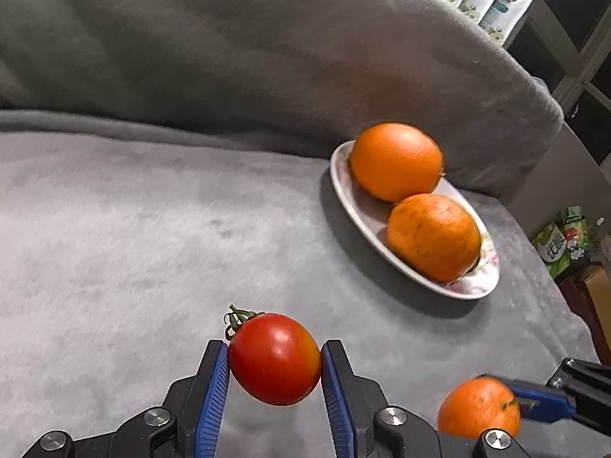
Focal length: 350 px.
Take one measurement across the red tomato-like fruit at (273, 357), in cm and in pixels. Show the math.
Physical size ≈ 3.1 cm
Endpoints: (268, 403), (279, 314)
Size in the image = sqrt((279 - 268)^2 + (403 - 314)^2) = 90 px
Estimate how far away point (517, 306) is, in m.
0.302
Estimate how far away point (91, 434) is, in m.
0.117
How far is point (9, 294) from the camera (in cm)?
13.6
